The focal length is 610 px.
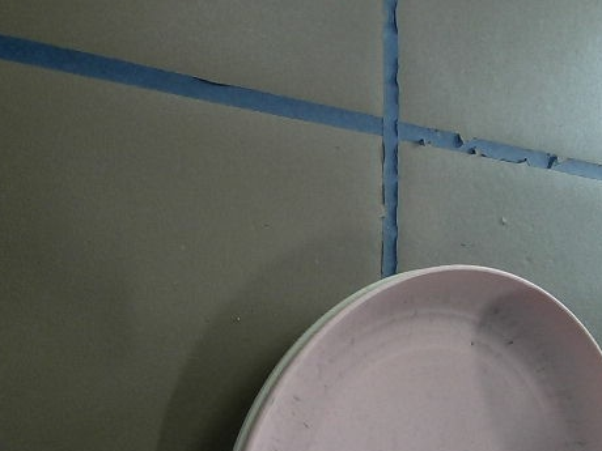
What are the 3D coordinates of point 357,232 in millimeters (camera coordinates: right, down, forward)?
(28, 3, 299)

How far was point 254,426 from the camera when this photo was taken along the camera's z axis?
22.8 cm

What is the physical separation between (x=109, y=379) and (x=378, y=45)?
0.683ft

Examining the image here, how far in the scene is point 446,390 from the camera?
295mm

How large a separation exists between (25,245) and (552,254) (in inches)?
11.24

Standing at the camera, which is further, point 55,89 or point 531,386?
point 531,386

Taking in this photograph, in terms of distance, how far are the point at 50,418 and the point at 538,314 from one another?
0.227 m

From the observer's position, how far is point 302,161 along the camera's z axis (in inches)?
11.41

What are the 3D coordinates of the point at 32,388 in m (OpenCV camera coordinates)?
(-0.099, 0.060, 0.226)

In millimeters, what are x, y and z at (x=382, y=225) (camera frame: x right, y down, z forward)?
(41, 0, 306)

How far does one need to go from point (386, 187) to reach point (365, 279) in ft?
0.160

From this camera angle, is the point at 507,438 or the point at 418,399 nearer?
the point at 418,399

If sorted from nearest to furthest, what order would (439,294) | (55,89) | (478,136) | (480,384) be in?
(55,89)
(439,294)
(480,384)
(478,136)

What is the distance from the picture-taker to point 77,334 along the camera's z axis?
236 millimetres

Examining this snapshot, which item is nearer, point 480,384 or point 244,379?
point 244,379

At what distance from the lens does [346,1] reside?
0.312 m

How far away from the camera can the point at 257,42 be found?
28.6cm

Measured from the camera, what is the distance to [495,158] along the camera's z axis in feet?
1.141

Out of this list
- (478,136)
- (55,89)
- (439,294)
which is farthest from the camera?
(478,136)

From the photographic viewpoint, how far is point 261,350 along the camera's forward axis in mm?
268

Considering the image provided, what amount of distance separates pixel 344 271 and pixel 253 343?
58mm

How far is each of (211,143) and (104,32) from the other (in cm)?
6.1

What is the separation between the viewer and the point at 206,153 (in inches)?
10.56
